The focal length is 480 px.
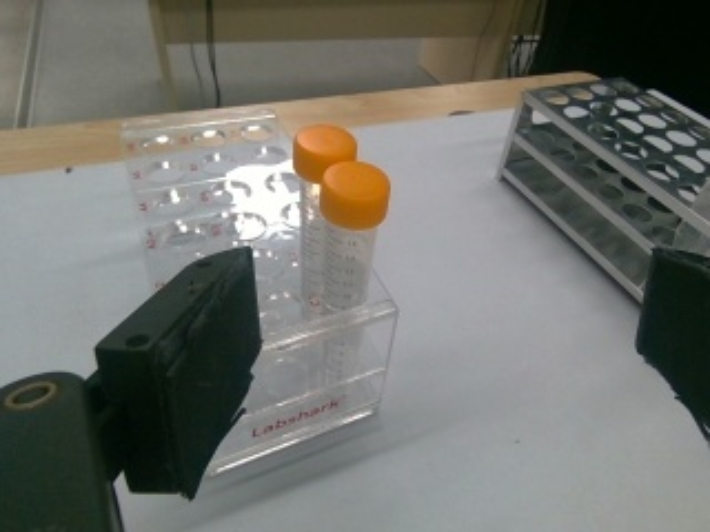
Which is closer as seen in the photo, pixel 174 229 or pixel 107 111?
pixel 174 229

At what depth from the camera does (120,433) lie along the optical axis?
6.8 centimetres

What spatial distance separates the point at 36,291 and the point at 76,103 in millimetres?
1840

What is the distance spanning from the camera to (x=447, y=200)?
1.133 ft

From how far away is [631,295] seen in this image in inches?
11.30

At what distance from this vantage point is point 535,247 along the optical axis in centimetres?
31.5

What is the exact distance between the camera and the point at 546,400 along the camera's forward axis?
0.231 m

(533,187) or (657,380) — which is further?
(533,187)

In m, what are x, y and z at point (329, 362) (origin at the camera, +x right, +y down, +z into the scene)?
(-0.009, 0.036, 0.179)

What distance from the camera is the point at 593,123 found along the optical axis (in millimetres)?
295

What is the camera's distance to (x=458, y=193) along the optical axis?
1.156 feet

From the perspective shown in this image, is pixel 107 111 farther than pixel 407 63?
No

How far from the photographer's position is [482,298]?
27.9 cm

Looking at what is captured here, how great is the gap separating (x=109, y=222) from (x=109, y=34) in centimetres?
242.2

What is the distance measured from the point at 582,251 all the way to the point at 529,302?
7.0cm

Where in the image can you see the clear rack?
(311, 417)

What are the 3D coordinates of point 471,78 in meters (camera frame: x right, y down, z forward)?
(0.442, -0.709, 1.786)

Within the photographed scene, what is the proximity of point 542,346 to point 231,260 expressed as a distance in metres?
0.212
